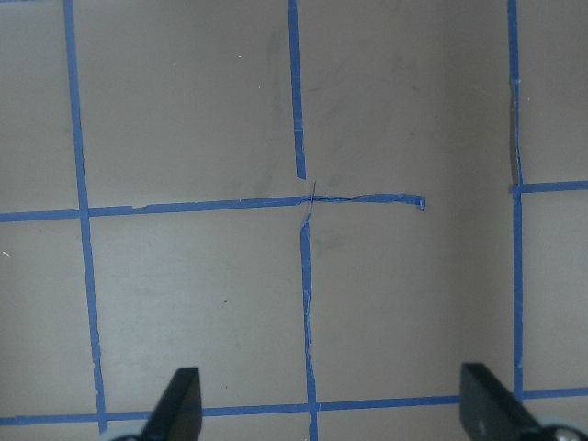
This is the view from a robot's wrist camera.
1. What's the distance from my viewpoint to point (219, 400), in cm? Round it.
49 cm.
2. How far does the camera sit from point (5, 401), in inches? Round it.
19 in.
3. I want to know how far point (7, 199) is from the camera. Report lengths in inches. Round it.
19 in.
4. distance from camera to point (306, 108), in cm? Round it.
47 cm.
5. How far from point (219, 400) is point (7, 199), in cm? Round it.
33 cm.
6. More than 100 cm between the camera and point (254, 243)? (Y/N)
N.
